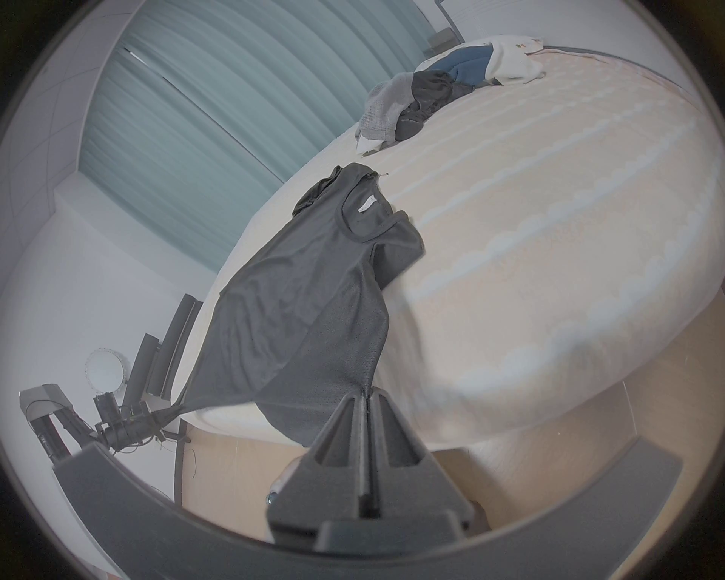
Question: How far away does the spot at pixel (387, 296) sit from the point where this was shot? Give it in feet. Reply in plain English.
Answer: The distance between the camera and the spot at pixel (387, 296) comes out to 0.5 ft.

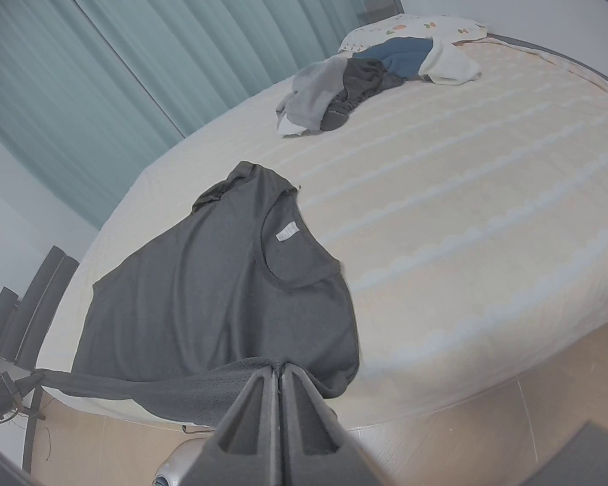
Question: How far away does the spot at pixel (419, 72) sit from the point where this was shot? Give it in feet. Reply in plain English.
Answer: The distance between the camera and the spot at pixel (419, 72) comes out to 1.4 ft.

